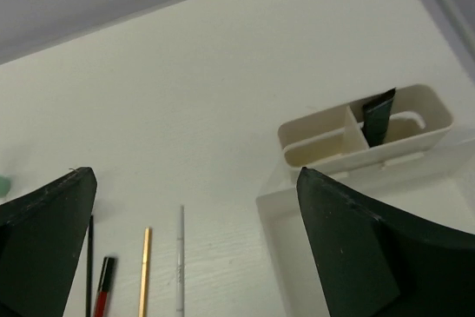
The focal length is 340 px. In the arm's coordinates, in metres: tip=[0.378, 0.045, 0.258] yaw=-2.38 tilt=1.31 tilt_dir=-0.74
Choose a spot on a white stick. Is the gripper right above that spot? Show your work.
White stick: at (181, 237)
Where the gripper would land: (255, 244)
Error right in the image ≈ -0.086 m
Error up in the image ≈ 0.010 m
Image right, in the arm's axes = (cos(yaw), sin(yaw)) = (cos(-2.38), sin(-2.38)) = (-0.724, -0.690)
Image up, in the arm's axes = (-sin(yaw), cos(yaw)) = (0.690, -0.724)
Move = error right · image right + error up · image up = -0.086 · (-0.724, -0.690) + 0.010 · (0.690, -0.724) = (0.069, 0.052) m
Target = tip + move = (0.378, 0.045) + (0.069, 0.052) = (0.447, 0.097) m
Distance to move = √(0.069² + 0.052²) = 0.086 m
Lined up (within 0.02 m)? 0.086 ≥ 0.02, so no
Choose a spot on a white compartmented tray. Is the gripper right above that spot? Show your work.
White compartmented tray: at (429, 184)
Where the gripper would land: (255, 244)
Error right in the image ≈ 0.183 m
Error up in the image ≈ 0.051 m
Image right, in the arm's axes = (cos(yaw), sin(yaw)) = (cos(-2.38), sin(-2.38)) = (-0.724, -0.690)
Image up, in the arm's axes = (-sin(yaw), cos(yaw)) = (0.690, -0.724)
Move = error right · image right + error up · image up = 0.183 · (-0.724, -0.690) + 0.051 · (0.690, -0.724) = (-0.097, -0.163) m
Target = tip + move = (0.378, 0.045) + (-0.097, -0.163) = (0.281, -0.118) m
Distance to move = √((-0.097)² + (-0.163)²) = 0.190 m
Lined up (within 0.02 m)? 0.190 ≥ 0.02, so no
